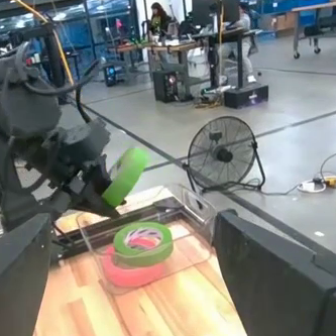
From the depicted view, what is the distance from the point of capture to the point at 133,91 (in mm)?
6466

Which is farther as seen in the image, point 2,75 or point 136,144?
point 136,144

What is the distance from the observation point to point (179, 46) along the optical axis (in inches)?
204.25

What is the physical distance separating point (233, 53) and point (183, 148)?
7.711ft

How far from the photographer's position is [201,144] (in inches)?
97.93

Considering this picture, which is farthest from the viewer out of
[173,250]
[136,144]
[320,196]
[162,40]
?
[162,40]

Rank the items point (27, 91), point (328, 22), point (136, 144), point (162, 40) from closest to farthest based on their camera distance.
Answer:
point (27, 91) → point (136, 144) → point (162, 40) → point (328, 22)

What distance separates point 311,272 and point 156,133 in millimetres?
4051

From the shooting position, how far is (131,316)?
558 millimetres

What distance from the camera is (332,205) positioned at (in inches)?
93.46

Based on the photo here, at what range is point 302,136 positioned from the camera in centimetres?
348.7

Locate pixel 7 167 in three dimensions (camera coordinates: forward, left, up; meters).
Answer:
(0.595, 0.313, 0.002)

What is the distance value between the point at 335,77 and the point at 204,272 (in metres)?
5.61

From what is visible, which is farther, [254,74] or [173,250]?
[254,74]

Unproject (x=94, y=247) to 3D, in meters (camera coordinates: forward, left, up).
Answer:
(0.728, 0.169, -0.182)

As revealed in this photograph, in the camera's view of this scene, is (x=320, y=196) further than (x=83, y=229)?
Yes

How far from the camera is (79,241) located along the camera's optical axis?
0.74m

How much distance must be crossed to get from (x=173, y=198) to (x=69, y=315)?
41.3 centimetres

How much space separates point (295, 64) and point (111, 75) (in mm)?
3368

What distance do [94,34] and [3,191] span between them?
19.085ft

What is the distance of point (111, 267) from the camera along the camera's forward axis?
0.63 metres

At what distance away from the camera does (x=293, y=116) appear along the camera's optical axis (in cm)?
404.5

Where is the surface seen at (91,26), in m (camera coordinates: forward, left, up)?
(5.714, 1.375, 2.531)
